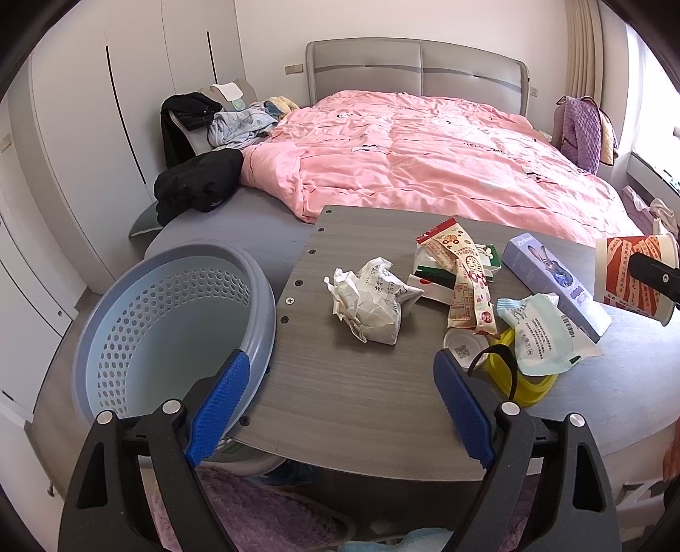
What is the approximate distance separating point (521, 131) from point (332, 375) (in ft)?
6.179

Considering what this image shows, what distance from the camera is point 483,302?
0.186 m

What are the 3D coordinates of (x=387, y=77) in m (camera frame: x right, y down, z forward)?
(0.358, -1.657, 1.520)

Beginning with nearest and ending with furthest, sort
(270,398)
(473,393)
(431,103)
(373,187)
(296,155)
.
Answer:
1. (473,393)
2. (270,398)
3. (373,187)
4. (296,155)
5. (431,103)

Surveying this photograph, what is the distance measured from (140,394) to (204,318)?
15.6cm

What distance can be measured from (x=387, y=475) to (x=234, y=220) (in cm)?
63.7

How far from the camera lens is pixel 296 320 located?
23.1 centimetres

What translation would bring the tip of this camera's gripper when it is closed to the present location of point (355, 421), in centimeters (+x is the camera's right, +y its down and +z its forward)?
(1.0, 5.9, 3.9)

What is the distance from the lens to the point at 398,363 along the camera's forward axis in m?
0.198

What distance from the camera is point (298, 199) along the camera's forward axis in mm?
572

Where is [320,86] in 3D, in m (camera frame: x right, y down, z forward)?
(-0.177, -1.690, 1.681)

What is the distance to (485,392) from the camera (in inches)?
3.02

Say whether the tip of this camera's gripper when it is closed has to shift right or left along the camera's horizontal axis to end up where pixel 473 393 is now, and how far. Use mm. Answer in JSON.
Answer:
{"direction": "right", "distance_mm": 45}

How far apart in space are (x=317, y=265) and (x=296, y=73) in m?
2.430

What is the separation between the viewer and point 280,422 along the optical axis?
0.560 feet

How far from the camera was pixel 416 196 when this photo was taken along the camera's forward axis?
52.8 cm

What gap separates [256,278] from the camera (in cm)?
22.8

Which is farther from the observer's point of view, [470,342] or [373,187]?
[373,187]

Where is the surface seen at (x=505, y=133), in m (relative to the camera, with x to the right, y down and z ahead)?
(0.895, -0.852, 1.028)

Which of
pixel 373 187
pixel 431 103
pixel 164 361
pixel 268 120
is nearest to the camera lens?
pixel 164 361

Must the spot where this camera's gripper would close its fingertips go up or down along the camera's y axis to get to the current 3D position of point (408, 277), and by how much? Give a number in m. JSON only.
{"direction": "up", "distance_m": 0.047}

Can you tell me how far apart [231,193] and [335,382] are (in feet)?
2.334

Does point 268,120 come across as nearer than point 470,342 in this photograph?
No

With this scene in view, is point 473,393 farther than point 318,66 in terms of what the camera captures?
No

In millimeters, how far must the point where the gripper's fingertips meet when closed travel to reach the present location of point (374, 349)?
83

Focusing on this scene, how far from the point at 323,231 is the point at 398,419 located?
232mm

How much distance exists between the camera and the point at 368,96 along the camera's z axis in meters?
1.530
